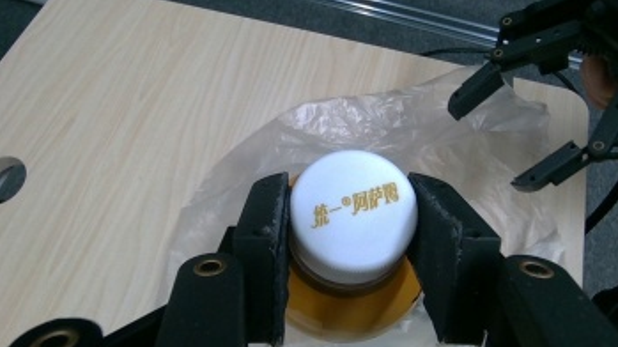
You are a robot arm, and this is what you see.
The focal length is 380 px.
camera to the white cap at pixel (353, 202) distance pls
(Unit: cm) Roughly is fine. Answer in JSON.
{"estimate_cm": 9}
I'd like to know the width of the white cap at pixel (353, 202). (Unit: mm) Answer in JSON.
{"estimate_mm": 30}
